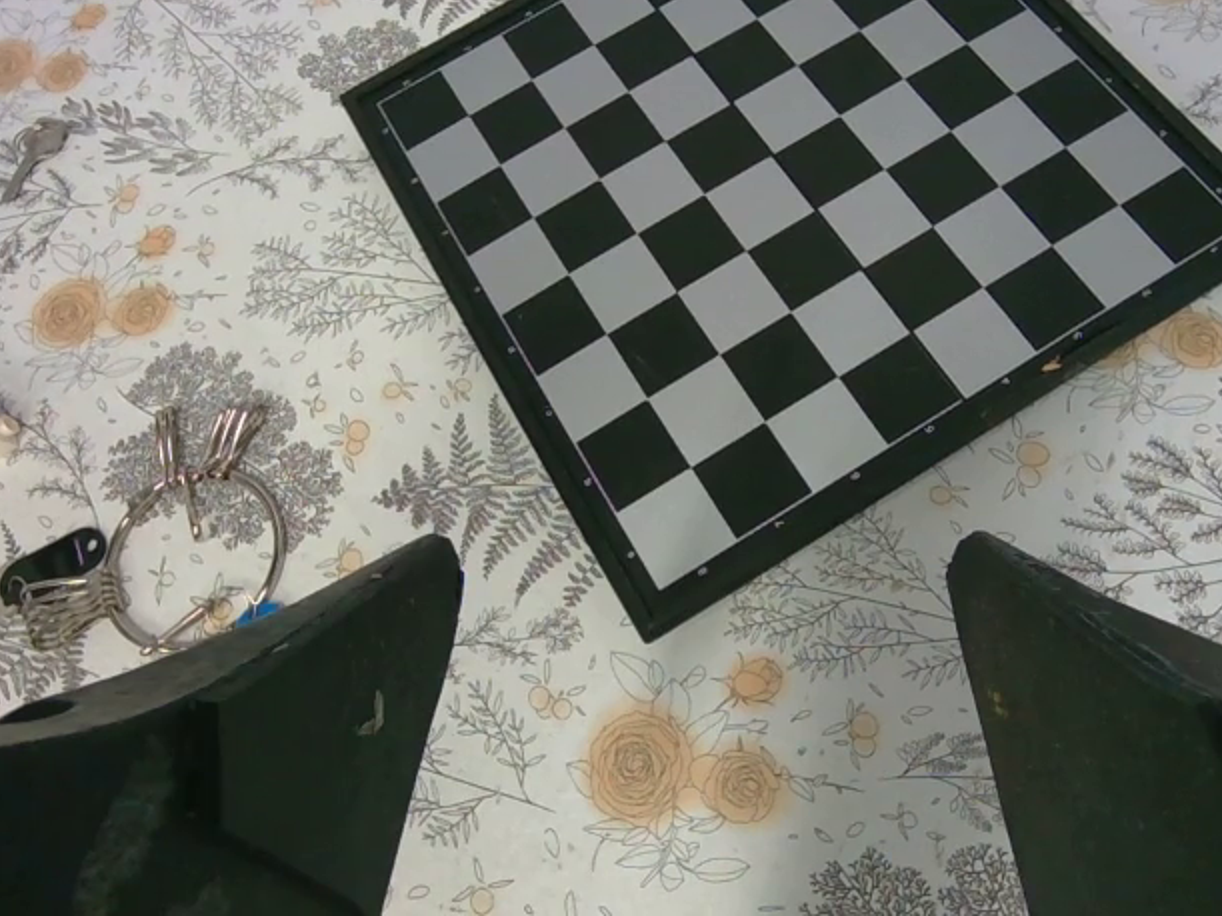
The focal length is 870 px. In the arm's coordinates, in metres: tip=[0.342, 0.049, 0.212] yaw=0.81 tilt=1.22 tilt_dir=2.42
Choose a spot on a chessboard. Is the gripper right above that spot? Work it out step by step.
Chessboard: at (809, 197)
Spot straight below the gripper: (768, 667)
Gap right in the image: about 0.025 m
Gap up in the image: about 0.201 m
Image right, in the arm's axes = (cos(yaw), sin(yaw)) = (cos(0.81), sin(0.81)) = (0.689, 0.724)
Image up, in the arm's axes = (-sin(yaw), cos(yaw)) = (-0.724, 0.689)
Move = gap right * image right + gap up * image up = 0.025 * (0.689, 0.724) + 0.201 * (-0.724, 0.689) = (-0.128, 0.157) m
Target = tip + move = (0.342, 0.049) + (-0.128, 0.157) = (0.214, 0.206) m
Distance to move = sqrt((-0.128)^2 + 0.157^2) = 0.203 m
Lined up (within 0.02 m)? 0.203 >= 0.02, so no
